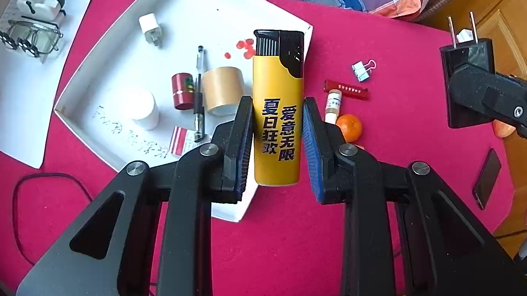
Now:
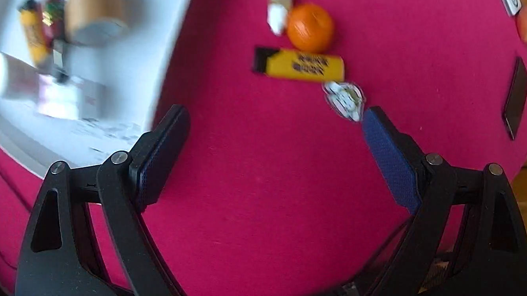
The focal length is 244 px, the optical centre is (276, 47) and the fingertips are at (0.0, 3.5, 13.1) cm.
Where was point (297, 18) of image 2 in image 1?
[342, 122]
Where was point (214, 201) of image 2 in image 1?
[278, 226]
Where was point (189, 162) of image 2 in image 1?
[269, 199]
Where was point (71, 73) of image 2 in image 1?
[204, 135]
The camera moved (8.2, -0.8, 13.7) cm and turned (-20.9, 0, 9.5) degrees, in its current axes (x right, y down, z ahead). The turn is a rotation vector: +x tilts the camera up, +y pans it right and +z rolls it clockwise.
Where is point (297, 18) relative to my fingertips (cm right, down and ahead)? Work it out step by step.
In image 1: (342, 122)
Lens distortion: too large to triangulate
Estimated depth ≈ 19.5 cm
Right of the camera = (x − centre x) × depth / focal length = (297 − 276) × 19.5 / 244 = 1.7 cm
Down from the camera = (y − centre y) × depth / focal length = (18 − 47) × 19.5 / 244 = -2.3 cm
From the fingertips = (right, down, depth) − fingertips = (1.7, -2.3, 19.5) − (0.0, 3.5, 13.1) = (1.7, -5.8, 6.4) cm
Is that point where the fingertips would close? no
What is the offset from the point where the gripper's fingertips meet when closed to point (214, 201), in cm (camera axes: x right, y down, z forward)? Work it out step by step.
In image 1: (278, 226)
Lens distortion: too large to triangulate
Estimated depth ≈ 16.2 cm
Right of the camera ≈ -5.0 cm
Down from the camera ≈ 12.4 cm
From the fingertips = (right, down, depth) − fingertips = (-5.0, 12.4, 16.2) − (0.0, 3.5, 13.1) = (-5.0, 8.9, 3.1) cm
Is that point where the fingertips would close? no
